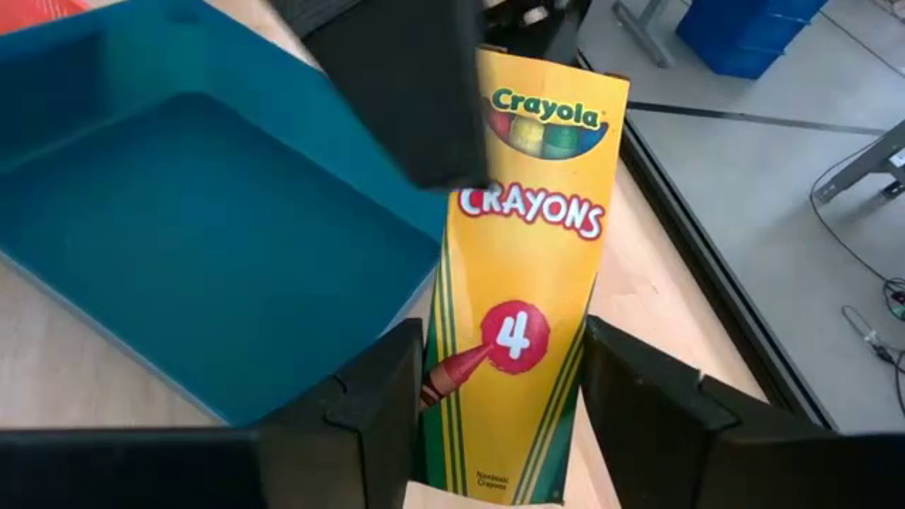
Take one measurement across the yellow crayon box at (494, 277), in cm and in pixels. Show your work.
Physical size ≈ 3.3 cm
Opposite edges: (438, 268), (591, 293)
Size in pixels = √((591 − 438)² + (293 − 268)²) = 155 px
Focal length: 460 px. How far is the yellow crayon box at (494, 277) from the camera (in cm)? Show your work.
Depth = focal length × physical size ÷ size in pixels = 460 × 3.3 ÷ 155 = 9.8 cm
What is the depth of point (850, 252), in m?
2.006
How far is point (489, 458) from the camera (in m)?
0.095
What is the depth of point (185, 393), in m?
0.170
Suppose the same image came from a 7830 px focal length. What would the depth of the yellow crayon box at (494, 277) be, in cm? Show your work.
Depth = focal length × physical size ÷ size in pixels = 7830 × 3.3 ÷ 155 = 166.7 cm
